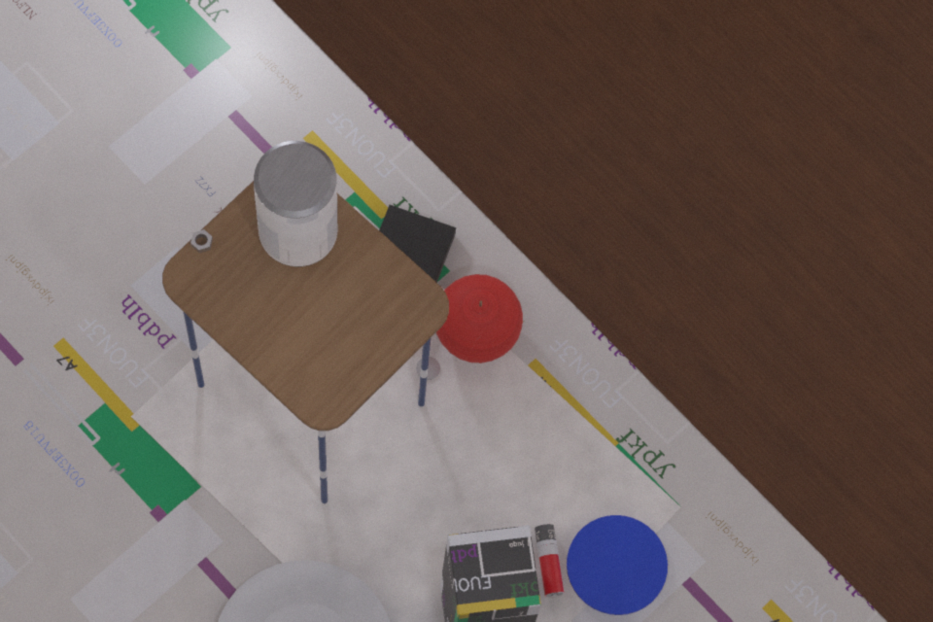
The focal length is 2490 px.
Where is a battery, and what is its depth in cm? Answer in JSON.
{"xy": [549, 560], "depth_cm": 229.3}
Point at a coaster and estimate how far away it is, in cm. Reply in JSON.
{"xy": [617, 565], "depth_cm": 230.9}
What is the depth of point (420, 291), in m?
2.080
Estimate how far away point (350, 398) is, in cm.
204.7
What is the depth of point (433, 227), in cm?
239.1
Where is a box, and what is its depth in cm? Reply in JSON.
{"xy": [490, 576], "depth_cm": 209.9}
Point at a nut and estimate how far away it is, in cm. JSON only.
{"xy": [199, 235], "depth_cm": 208.2}
